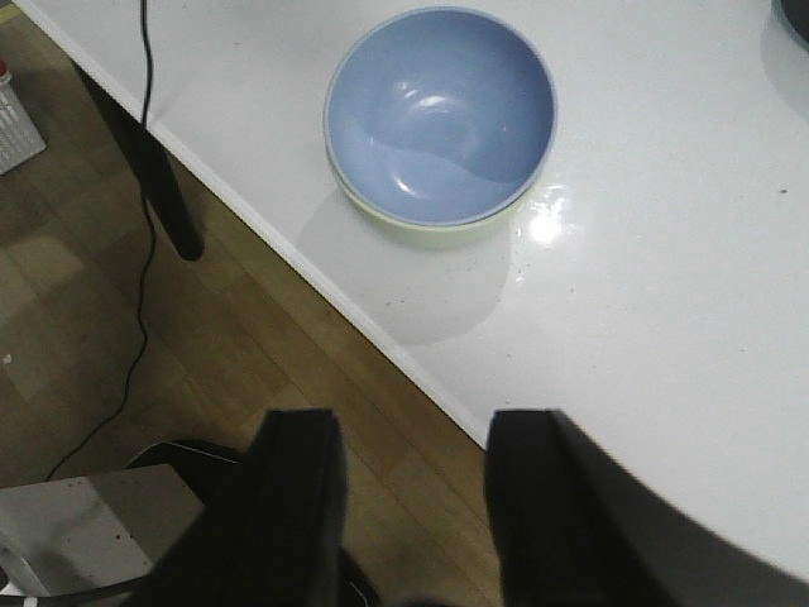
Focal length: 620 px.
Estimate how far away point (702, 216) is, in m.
0.417
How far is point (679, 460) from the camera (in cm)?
34.7
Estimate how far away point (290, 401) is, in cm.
110.3
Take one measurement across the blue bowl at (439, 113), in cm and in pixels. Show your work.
Physical size ~ 13.3 cm
Opposite edges: (324, 118), (553, 118)
Apparent size = 553 - 324 = 229 px
